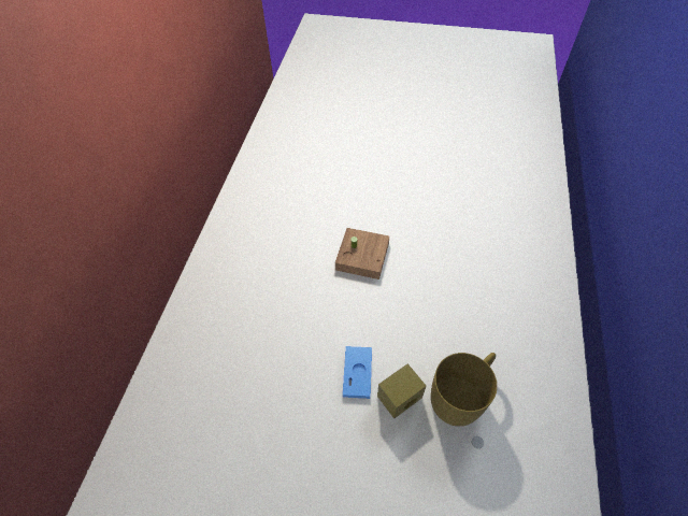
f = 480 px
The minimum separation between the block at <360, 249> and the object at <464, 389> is 9.1 inches.
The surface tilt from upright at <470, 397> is 90°.
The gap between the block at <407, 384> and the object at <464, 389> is 0.4 inches.
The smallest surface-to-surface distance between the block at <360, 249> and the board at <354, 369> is 6.2 inches.
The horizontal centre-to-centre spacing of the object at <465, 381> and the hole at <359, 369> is 6.9 inches.
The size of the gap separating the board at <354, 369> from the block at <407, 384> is 0.5 inches.
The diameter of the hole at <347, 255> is 0.8 inches.
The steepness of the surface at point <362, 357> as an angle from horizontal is 1°.
